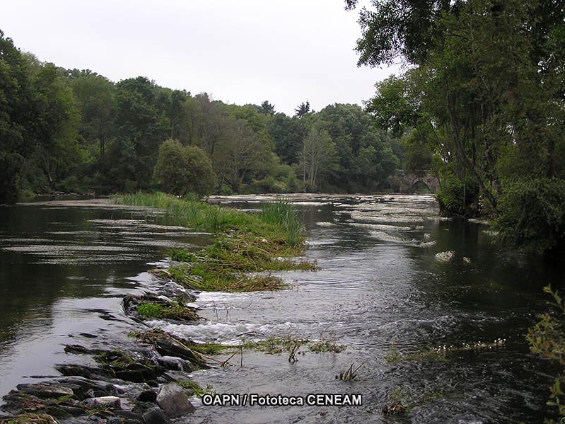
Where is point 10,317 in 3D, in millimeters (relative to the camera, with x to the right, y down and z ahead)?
(-3951, 1529, 7466)

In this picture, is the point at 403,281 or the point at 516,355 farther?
the point at 403,281

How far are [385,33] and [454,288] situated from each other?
8.70m

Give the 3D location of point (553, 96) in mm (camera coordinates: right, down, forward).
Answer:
(8987, -3824, 17084)

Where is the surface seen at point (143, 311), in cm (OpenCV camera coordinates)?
(-240, 170, 885)

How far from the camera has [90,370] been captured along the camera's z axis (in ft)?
19.7

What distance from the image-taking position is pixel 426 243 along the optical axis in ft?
70.4

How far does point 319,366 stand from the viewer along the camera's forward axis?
283 inches

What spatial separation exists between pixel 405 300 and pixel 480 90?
1581cm

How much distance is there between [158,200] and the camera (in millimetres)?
38338

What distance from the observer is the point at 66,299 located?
879 centimetres

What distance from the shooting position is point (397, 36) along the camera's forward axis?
16659 mm

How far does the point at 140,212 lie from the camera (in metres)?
32.9

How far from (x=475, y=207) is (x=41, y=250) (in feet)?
96.2

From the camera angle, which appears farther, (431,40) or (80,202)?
(80,202)

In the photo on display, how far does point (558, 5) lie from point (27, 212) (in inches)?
1159

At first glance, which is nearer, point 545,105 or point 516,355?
point 516,355

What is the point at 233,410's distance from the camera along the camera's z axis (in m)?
5.73

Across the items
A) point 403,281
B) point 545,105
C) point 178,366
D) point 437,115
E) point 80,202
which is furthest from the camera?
point 80,202

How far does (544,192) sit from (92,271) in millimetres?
13060

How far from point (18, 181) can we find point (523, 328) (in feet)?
138

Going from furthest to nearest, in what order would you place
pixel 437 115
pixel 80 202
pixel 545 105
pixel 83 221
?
pixel 80 202, pixel 437 115, pixel 83 221, pixel 545 105

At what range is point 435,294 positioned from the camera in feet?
39.4
